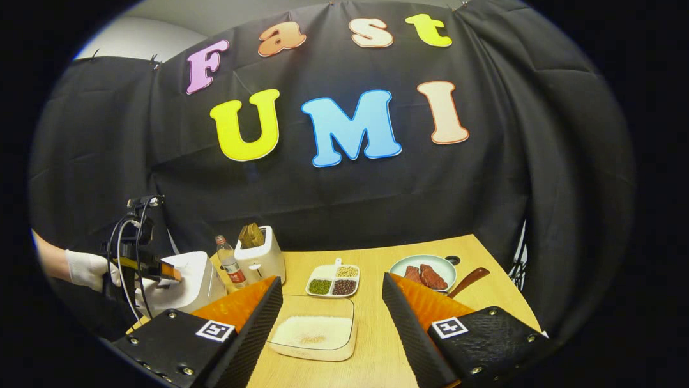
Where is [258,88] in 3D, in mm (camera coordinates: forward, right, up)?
(698, -349, 501)

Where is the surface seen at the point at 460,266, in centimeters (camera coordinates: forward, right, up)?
(52.1, 35.9, -25.1)

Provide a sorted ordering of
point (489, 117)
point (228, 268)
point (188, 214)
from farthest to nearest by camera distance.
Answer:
point (188, 214), point (489, 117), point (228, 268)

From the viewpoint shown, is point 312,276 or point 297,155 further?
point 297,155

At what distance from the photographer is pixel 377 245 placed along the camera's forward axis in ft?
2.72

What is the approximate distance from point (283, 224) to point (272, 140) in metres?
0.39

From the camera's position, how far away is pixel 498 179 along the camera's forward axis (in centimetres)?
69.1

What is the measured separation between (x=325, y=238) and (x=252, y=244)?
340 mm

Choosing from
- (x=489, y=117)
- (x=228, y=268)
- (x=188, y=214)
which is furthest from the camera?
(x=188, y=214)

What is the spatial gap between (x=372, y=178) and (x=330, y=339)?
619 mm

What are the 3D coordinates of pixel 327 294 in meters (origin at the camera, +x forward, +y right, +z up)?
(0.507, -0.042, -0.315)

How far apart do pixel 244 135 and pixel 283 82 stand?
0.30 metres

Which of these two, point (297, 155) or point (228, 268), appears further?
point (297, 155)

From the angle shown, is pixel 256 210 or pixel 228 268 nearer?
pixel 228 268

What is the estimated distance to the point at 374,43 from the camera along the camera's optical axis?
2.129 ft

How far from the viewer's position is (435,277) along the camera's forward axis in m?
0.48

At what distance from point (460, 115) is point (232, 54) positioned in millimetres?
1079

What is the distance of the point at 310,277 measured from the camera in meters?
0.59

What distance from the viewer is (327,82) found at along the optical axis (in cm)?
69.2

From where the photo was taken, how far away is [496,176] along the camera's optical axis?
0.70 m

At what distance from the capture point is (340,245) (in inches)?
33.10

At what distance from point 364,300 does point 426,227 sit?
459mm

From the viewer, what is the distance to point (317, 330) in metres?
0.38
